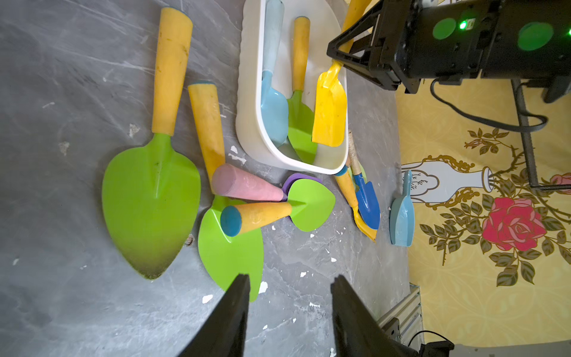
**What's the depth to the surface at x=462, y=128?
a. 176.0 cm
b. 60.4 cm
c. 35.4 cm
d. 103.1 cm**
b

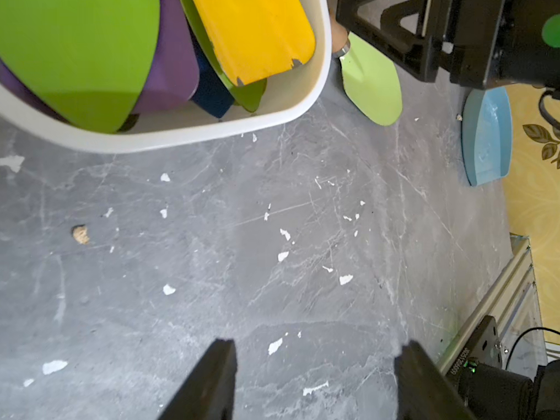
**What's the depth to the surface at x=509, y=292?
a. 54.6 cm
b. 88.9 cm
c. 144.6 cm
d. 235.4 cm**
a

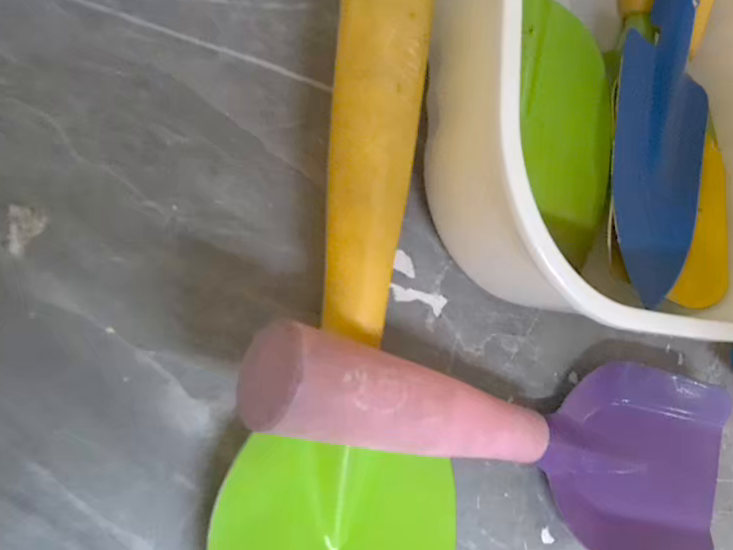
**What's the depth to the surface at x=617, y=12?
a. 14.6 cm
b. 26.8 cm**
b

